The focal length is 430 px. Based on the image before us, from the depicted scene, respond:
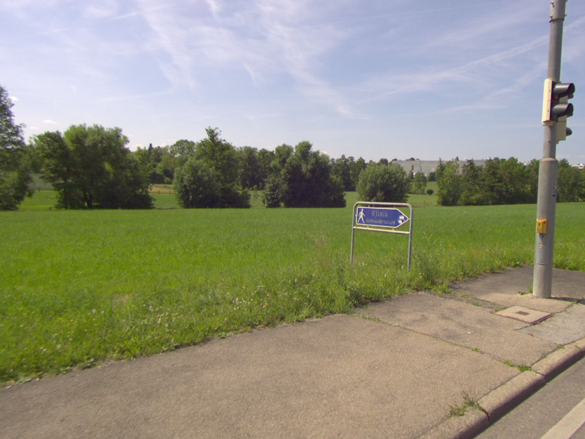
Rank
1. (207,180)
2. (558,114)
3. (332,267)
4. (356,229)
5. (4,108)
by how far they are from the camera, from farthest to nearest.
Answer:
(207,180), (4,108), (356,229), (332,267), (558,114)

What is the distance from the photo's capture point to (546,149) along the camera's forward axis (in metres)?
6.15

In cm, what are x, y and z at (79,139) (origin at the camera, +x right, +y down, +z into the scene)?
(-3035, -1099, 6182)

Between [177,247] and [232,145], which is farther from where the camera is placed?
[232,145]

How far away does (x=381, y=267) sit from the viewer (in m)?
7.10

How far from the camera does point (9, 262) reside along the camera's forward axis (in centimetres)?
1065

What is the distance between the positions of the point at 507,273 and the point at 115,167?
66287 mm

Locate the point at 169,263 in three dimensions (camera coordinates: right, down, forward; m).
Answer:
(-2.87, 0.97, 10.12)

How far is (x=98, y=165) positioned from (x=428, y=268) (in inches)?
2704

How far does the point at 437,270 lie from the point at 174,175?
227ft

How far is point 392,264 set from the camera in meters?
7.93

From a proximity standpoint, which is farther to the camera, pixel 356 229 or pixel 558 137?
pixel 356 229

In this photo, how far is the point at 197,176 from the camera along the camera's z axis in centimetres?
7208

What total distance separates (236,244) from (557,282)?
9.44 m

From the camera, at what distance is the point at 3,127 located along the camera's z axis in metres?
57.4

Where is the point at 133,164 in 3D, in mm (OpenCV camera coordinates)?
(-23877, -8083, 65152)

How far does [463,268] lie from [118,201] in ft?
212

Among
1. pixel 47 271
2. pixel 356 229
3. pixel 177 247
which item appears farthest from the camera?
pixel 177 247

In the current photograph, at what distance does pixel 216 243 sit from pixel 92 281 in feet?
19.7

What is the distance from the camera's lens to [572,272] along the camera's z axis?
26.6ft

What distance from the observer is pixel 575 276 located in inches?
302

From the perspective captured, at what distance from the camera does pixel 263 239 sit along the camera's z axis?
14925 mm

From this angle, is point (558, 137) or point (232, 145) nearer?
point (558, 137)
